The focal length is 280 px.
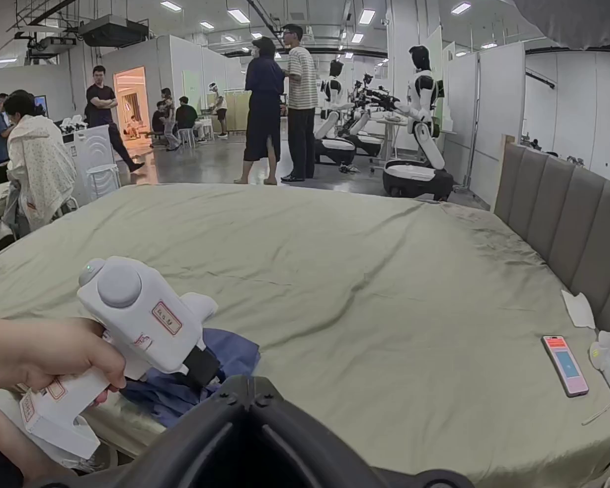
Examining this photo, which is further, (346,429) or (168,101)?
(168,101)

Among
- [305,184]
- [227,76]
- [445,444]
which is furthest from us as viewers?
[227,76]

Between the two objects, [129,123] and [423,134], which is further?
[129,123]

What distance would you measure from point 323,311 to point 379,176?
3.48 meters

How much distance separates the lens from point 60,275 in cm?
54.2

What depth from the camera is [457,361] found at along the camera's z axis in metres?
0.43

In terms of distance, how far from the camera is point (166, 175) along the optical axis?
3.65 m

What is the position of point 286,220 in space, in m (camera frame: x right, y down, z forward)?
(-0.061, -0.078, 0.935)

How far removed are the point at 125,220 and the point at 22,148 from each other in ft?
3.18

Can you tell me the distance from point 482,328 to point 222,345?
0.52m

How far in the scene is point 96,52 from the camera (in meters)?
5.15

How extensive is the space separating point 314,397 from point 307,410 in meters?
0.02

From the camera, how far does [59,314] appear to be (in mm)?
420

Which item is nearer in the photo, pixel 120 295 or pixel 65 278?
pixel 120 295

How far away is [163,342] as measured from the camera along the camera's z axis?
0.735 feet

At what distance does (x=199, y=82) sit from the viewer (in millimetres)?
6935

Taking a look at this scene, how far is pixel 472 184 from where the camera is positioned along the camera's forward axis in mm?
3216

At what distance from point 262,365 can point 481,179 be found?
353.9 centimetres

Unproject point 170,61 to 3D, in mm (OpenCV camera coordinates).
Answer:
(-3196, -4837, 5727)

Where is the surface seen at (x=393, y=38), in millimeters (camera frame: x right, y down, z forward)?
(2141, -4372, 4932)

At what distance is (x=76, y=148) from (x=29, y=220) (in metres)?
1.40

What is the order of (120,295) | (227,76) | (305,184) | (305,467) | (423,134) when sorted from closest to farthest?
(305,467) < (120,295) < (423,134) < (305,184) < (227,76)

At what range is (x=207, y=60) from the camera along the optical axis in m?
6.75
